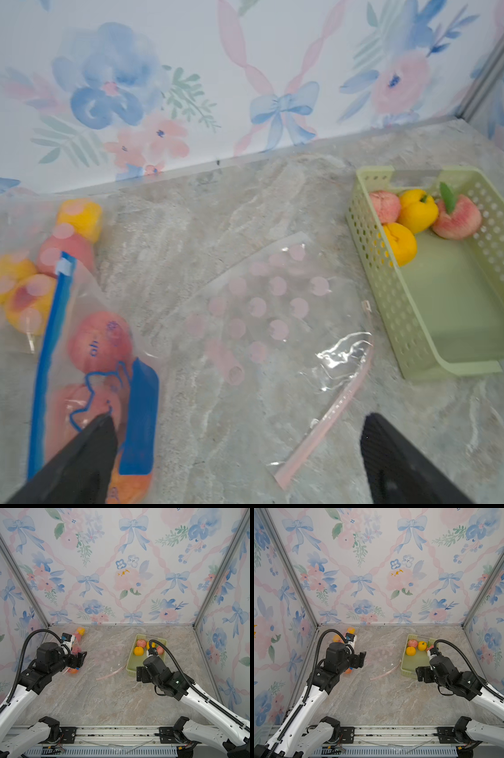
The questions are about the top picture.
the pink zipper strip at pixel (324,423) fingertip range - 29.1 cm
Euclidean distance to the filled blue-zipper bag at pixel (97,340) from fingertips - 21.2 cm
